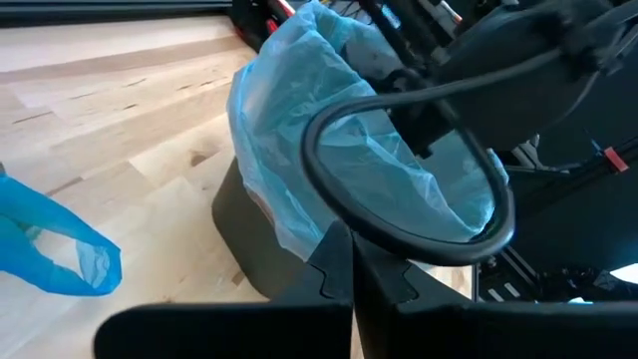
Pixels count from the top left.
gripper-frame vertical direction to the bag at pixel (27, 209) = down
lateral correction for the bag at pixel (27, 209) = left
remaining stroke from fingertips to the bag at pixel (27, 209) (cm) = 7.6
